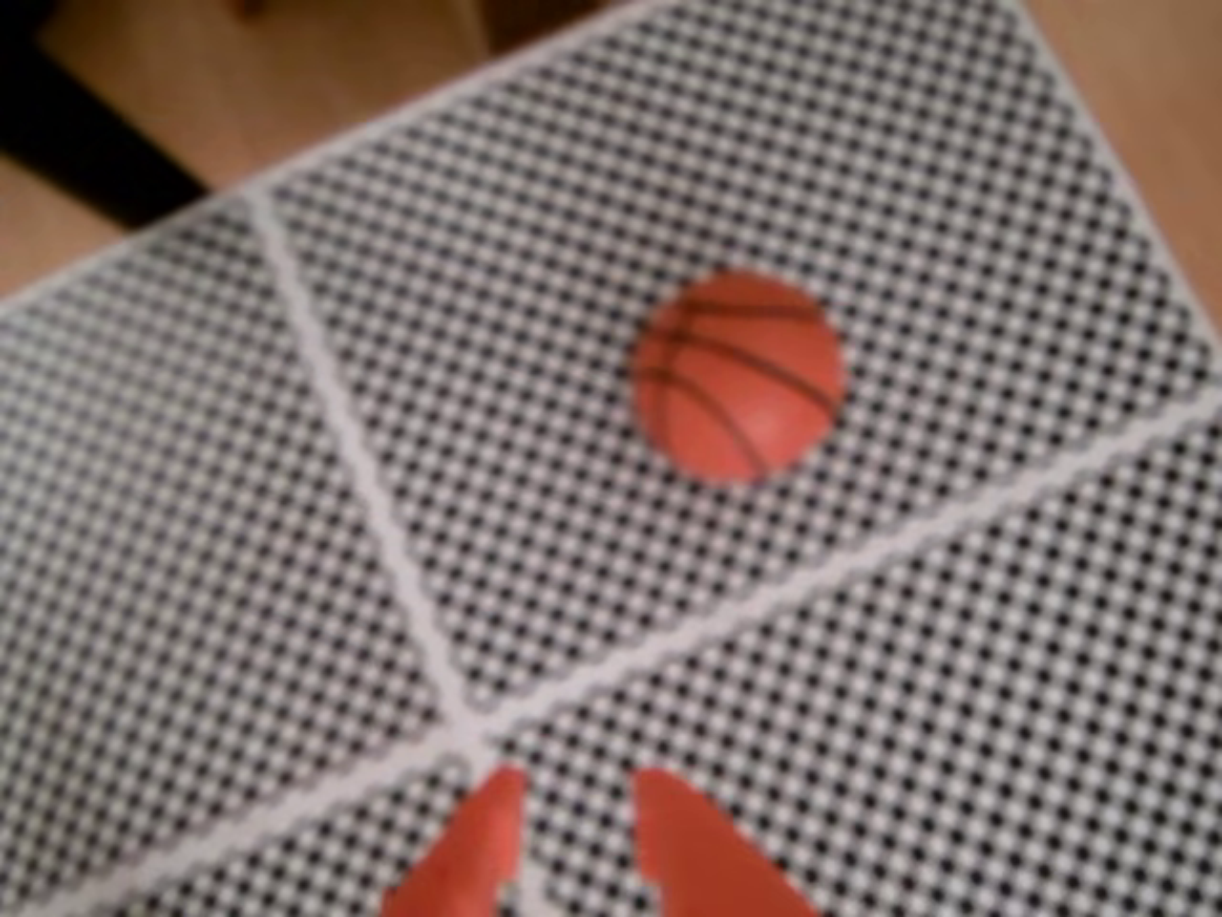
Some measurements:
Query: Can you estimate how wide the basketball @ (739, 375) actually is, in cm? Leave out the unit.
Result: 5.5
Query: I'd like the distance from the camera to the checkered mat @ (289, 537). Measure in cm. Leave out the unit.
Result: 22.0
